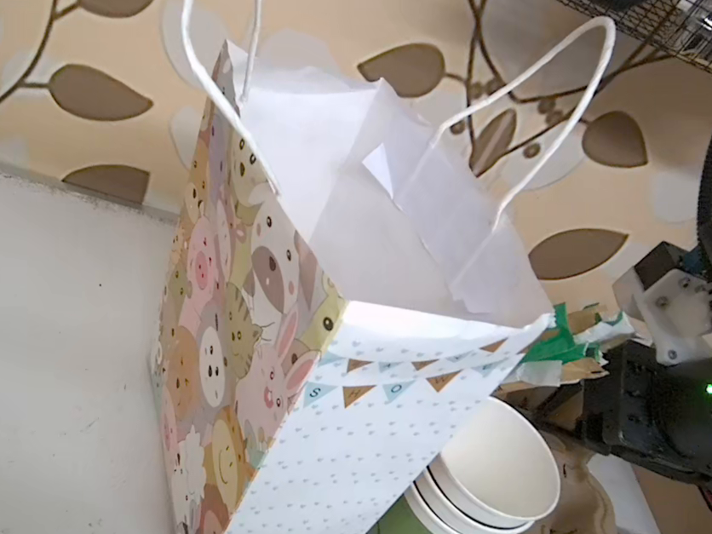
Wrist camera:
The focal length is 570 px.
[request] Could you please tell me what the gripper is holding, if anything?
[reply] No object can be seen held in a gripper in this view.
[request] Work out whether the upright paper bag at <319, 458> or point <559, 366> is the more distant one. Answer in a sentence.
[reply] Out of the upright paper bag at <319, 458> and point <559, 366>, the one further from the camera is point <559, 366>.
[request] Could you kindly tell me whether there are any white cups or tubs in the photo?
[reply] Yes, a stack of them.
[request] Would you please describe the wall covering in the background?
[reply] Beige wallpaper with brown leaves.
